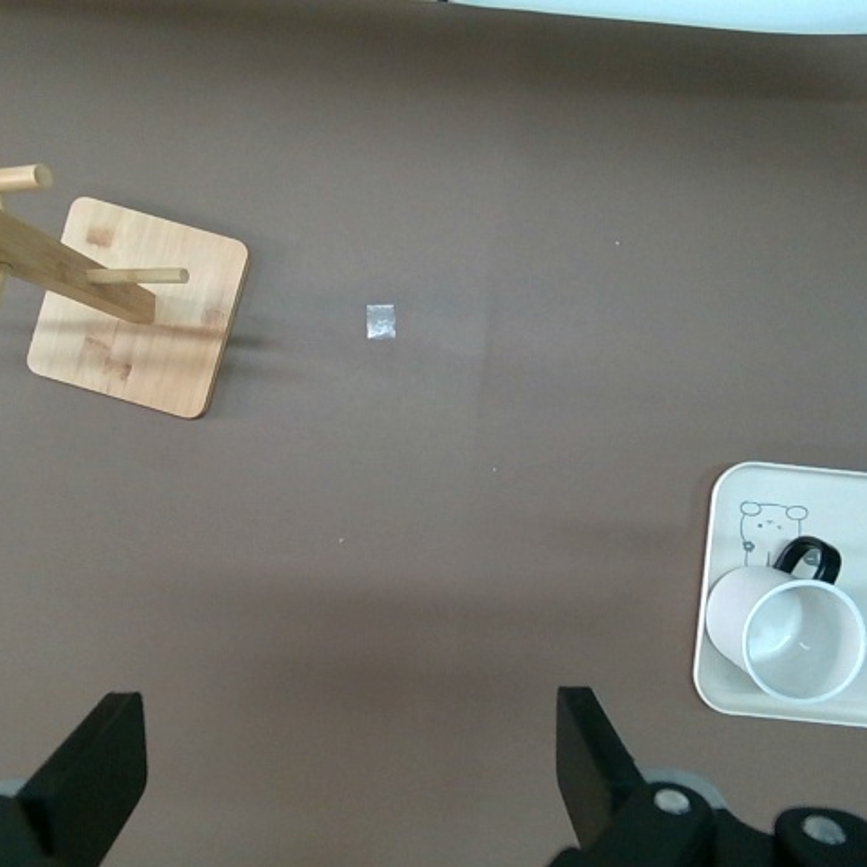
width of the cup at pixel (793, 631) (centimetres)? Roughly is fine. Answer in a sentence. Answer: The true width of the cup at pixel (793, 631) is 10 centimetres.
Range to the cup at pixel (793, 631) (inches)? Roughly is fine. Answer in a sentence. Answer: From the lens, the cup at pixel (793, 631) is about 23 inches away.
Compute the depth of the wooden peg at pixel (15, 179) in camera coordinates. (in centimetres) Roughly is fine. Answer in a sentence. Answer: The wooden peg at pixel (15, 179) sits 28 centimetres from the camera.
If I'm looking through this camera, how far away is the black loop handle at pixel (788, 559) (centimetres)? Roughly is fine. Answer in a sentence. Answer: The camera is separated from the black loop handle at pixel (788, 559) by 59 centimetres.
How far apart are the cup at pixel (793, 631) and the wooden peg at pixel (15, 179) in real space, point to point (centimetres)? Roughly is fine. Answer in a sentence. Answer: The direct distance between the cup at pixel (793, 631) and the wooden peg at pixel (15, 179) works out to 64 centimetres.
